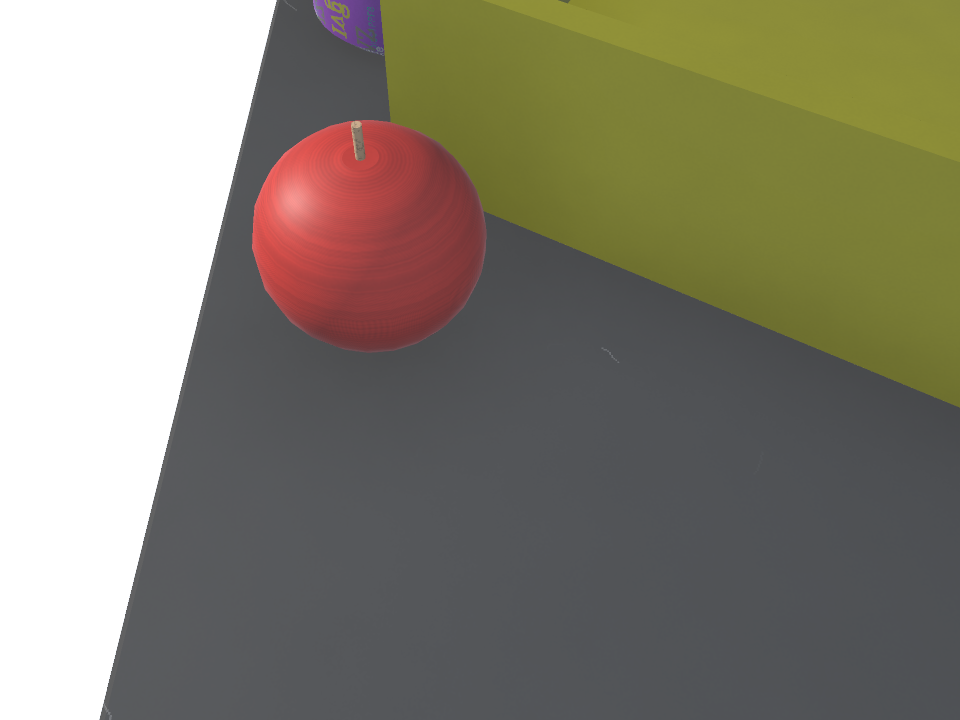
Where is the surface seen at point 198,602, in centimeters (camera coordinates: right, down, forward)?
(-6.8, 5.8, 20.7)

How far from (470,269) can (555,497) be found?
63 millimetres

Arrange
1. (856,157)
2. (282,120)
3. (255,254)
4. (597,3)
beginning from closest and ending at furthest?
1. (856,157)
2. (255,254)
3. (282,120)
4. (597,3)

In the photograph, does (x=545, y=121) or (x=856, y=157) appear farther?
(x=545, y=121)

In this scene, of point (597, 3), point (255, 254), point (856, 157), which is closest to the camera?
point (856, 157)

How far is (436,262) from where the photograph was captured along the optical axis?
0.695 feet

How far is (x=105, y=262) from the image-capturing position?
1.244 m

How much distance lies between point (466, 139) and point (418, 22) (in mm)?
38

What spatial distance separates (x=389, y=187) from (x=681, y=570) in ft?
0.387

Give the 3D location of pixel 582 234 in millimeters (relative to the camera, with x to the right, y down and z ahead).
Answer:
(32, -39, 265)

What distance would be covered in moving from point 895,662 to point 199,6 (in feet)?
5.537

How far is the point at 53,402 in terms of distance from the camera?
3.641 ft

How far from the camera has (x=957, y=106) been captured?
1.014ft

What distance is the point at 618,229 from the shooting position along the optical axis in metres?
0.256

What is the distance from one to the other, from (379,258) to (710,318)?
0.107m

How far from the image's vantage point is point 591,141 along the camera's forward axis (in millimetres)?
236

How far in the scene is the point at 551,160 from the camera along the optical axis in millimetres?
249

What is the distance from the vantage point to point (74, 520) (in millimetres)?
1019

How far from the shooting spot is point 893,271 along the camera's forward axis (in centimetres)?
21.8

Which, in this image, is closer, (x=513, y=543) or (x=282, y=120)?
(x=513, y=543)

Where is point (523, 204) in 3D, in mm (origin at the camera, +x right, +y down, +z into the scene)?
(14, -49, 269)

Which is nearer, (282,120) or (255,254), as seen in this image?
(255,254)

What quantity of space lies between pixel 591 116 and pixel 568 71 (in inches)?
0.54
